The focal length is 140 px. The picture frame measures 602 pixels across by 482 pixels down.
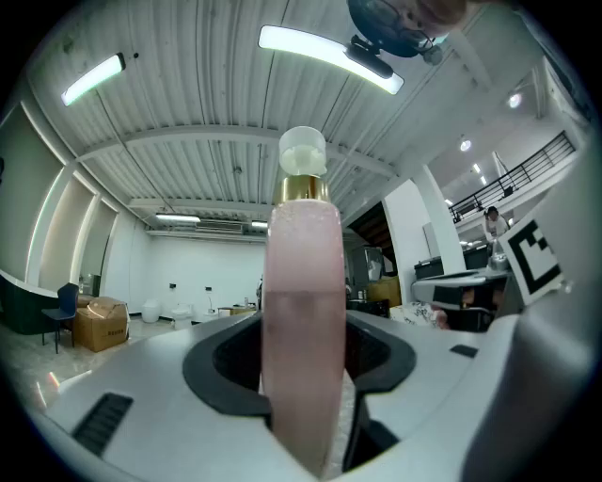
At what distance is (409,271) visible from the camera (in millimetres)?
2106

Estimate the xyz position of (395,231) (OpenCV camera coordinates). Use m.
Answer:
(1.757, -0.174, 2.305)

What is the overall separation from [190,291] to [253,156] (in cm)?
416.4

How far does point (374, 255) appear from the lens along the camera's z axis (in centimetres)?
315.0

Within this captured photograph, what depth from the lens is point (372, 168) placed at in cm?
188.9

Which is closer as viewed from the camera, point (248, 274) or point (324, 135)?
point (324, 135)

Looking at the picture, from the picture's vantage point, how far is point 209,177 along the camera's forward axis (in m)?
2.253

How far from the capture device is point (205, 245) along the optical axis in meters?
4.116

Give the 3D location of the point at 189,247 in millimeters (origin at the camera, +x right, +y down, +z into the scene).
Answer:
(-3551, 211, 3941)

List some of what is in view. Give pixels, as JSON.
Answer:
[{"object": "bottle", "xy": [304, 329]}]

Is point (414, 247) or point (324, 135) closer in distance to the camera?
point (324, 135)

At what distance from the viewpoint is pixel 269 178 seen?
8.027 ft

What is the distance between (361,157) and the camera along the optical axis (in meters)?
1.816

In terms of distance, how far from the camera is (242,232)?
3982 mm

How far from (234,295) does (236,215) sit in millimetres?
2365

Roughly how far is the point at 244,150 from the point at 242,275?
137.70 inches

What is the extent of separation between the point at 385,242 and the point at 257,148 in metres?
3.895

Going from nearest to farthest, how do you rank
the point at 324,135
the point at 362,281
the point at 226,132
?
the point at 226,132 < the point at 324,135 < the point at 362,281
